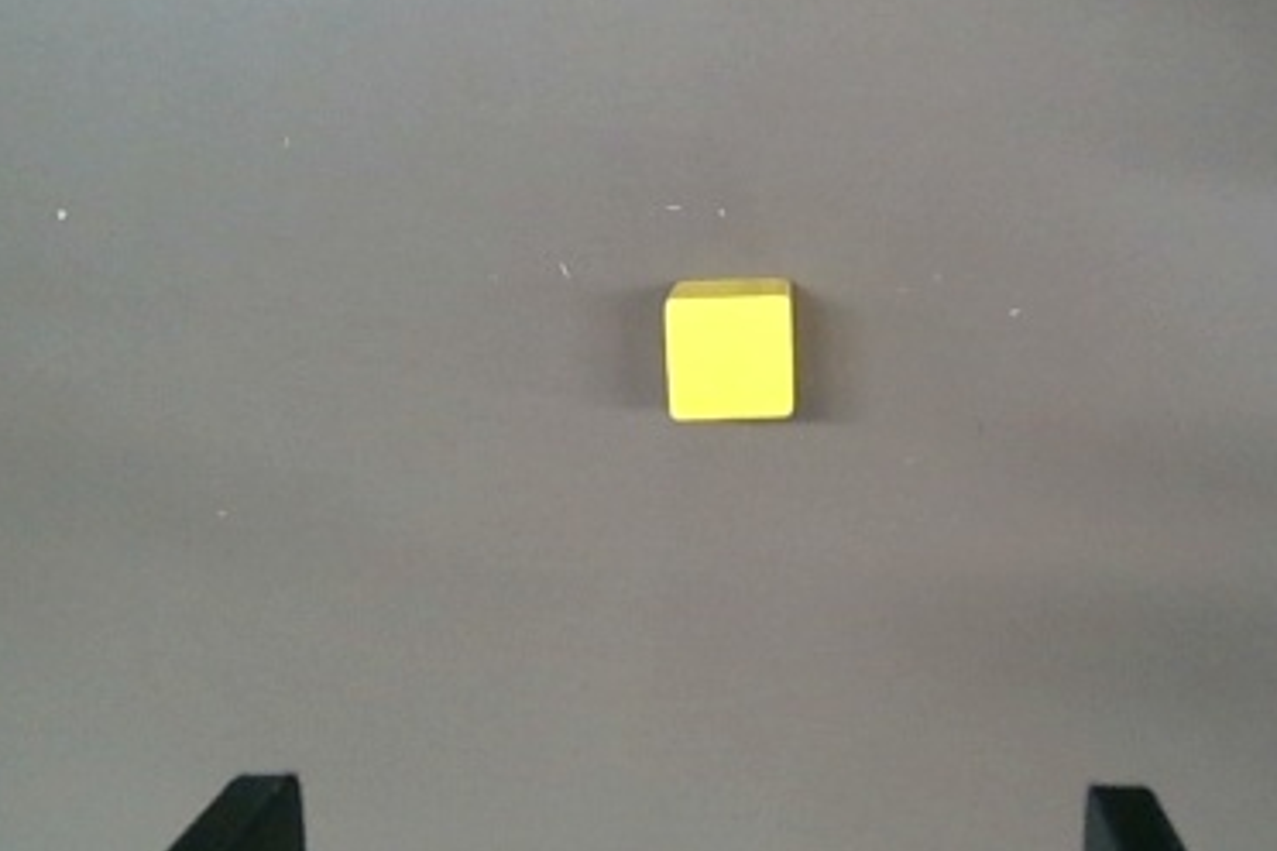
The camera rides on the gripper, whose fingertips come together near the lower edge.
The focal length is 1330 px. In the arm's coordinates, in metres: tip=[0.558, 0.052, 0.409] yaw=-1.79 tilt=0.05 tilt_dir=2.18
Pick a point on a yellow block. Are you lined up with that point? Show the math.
Yellow block: at (729, 327)
Spot straight below the gripper: (791, 346)
Offset right in the picture ≈ -0.024 m
Offset up in the picture ≈ 0.007 m
Picture right, in the arm's axes = (cos(yaw), sin(yaw)) = (cos(-1.79), sin(-1.79)) = (-0.217, -0.976)
Picture up, in the arm's axes = (-sin(yaw), cos(yaw)) = (0.976, -0.217)
Move = offset right × picture right + offset up × picture up = -0.024 × (-0.217, -0.976) + 0.007 × (0.976, -0.217) = (0.012, 0.022) m
Goal = tip + move = (0.558, 0.052) + (0.012, 0.022) = (0.570, 0.074) m
Length of the move = √(0.012² + 0.022²) = 0.025 m
Lined up (within 0.02 m)? 0.025 ≥ 0.02, so no
